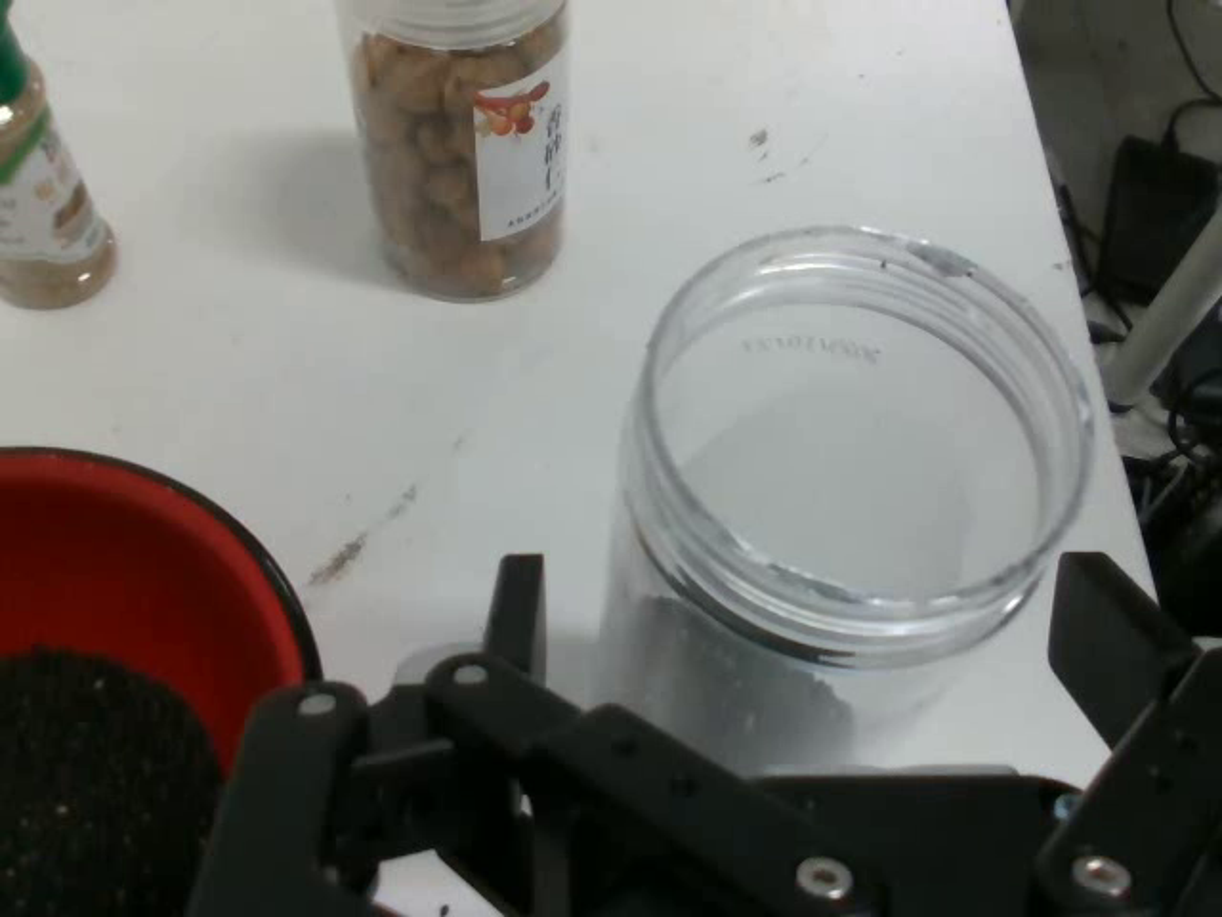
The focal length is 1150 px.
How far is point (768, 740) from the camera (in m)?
0.18
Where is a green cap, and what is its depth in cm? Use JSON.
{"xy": [14, 71], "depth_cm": 30.8}
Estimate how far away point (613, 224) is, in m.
0.40
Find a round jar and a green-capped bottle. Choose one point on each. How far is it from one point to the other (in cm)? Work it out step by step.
Round jar: pixel (461, 81), depth ≈ 30.3 cm
Green-capped bottle: pixel (58, 247), depth ≈ 35.2 cm
Gap across the image ≈ 13.2 cm
Depth gap = 35.2 − 30.3 = 4.9 cm
Straight-line distance = √(gap across the image² + depth gap²) = √(13.2² + 4.9²) = 14.1 cm
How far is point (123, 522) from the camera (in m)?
0.28
